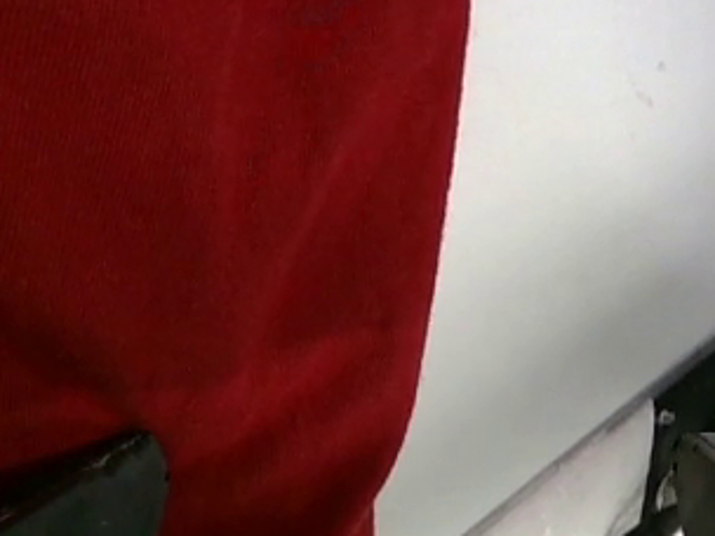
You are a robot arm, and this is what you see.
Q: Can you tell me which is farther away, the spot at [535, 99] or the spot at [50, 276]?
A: The spot at [535, 99]
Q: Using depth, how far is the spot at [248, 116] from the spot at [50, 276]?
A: 1.3 in
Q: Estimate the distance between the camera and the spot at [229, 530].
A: 6.1 in
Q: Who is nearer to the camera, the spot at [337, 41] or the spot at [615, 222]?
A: The spot at [337, 41]
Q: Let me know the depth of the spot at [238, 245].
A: 5.2 in
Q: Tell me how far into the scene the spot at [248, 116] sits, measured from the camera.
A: 5.0 in
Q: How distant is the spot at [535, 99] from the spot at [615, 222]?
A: 2.3 in
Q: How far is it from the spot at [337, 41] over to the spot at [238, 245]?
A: 1.3 in
